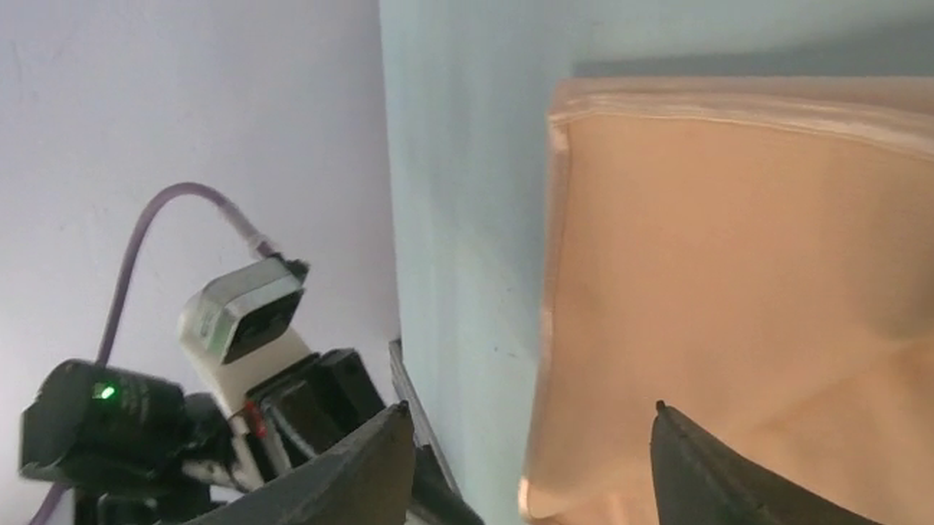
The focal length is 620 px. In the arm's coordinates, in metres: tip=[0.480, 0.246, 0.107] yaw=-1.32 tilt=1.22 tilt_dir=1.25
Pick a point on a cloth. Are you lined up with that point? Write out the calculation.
Cloth: pixel (844, 250)
Spot straight below the gripper: (789, 360)
Offset right in the picture ≈ 0.013 m
Offset up in the picture ≈ 0.035 m
Picture right, in the arm's axes = (cos(yaw), sin(yaw)) = (cos(-1.32), sin(-1.32)) = (0.248, -0.969)
Picture up, in the arm's axes = (-sin(yaw), cos(yaw)) = (0.969, 0.248)
Move = offset right · picture right + offset up · picture up = 0.013 · (0.248, -0.969) + 0.035 · (0.969, 0.248) = (0.037, -0.004) m
Goal = tip + move = (0.480, 0.246) + (0.037, -0.004) = (0.517, 0.242) m
Distance to move = √(0.037² + (-0.004)²) = 0.037 m
Lined up (within 0.02 m)? 0.037 ≥ 0.02, so no
